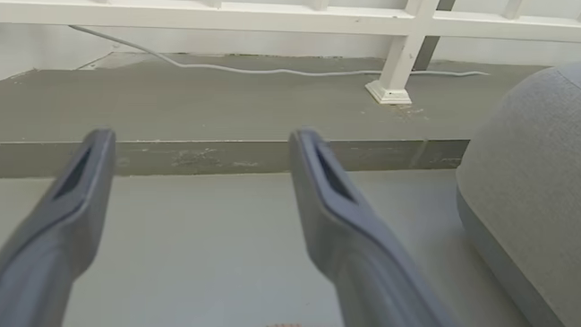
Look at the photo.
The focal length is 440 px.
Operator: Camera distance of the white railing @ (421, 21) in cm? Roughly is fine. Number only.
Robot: 86
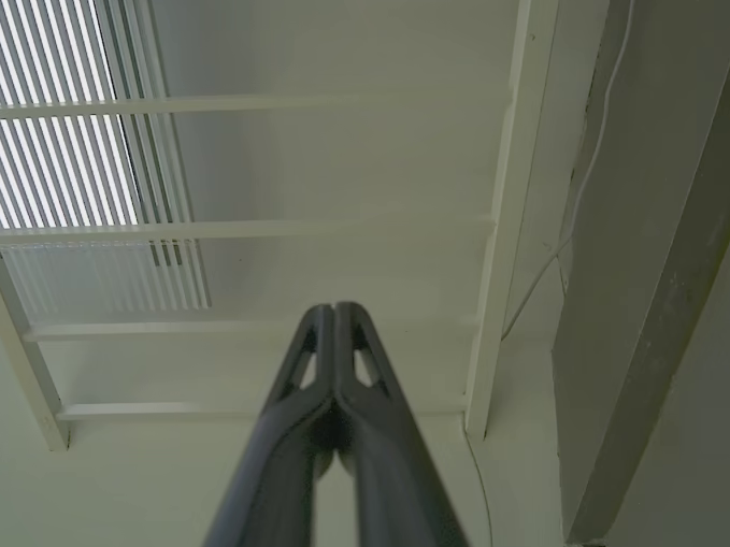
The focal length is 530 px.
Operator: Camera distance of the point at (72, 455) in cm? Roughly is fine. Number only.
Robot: 101
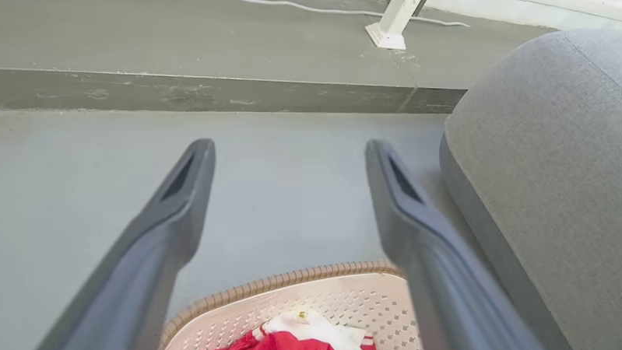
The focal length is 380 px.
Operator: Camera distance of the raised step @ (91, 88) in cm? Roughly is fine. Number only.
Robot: 51
